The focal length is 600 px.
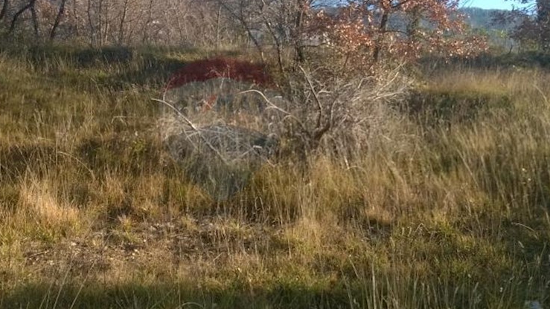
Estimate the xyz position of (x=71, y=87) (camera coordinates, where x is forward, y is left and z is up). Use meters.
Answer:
(11.04, 3.84, 1.27)

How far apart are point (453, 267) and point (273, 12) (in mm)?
6487

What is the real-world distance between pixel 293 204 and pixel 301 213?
0.85 feet

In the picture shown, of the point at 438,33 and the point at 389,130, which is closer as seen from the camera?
the point at 389,130

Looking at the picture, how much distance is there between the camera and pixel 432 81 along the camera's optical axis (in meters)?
11.5

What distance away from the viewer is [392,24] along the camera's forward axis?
34.9 ft

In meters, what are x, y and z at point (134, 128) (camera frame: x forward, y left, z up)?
(8.40, 2.00, 0.36)

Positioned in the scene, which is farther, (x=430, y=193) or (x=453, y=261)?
(x=430, y=193)

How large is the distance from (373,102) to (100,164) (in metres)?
3.47

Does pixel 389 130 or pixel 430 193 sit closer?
pixel 430 193

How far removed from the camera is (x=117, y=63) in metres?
12.4

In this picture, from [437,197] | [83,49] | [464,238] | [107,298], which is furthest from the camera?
[83,49]

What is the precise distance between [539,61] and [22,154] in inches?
465

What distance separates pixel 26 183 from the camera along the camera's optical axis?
20.7 ft

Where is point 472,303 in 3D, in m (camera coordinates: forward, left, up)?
(3.65, -1.14, -0.87)

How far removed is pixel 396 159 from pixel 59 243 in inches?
154

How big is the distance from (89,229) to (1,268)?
1178 millimetres

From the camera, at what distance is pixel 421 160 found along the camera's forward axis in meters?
6.96

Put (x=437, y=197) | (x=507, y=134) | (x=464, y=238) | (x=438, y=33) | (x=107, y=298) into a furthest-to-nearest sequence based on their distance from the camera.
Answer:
(x=438, y=33), (x=507, y=134), (x=437, y=197), (x=464, y=238), (x=107, y=298)

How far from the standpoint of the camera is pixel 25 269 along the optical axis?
4359 millimetres

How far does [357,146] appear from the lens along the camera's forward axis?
7155mm

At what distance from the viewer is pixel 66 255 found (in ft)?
15.6

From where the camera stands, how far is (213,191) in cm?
645
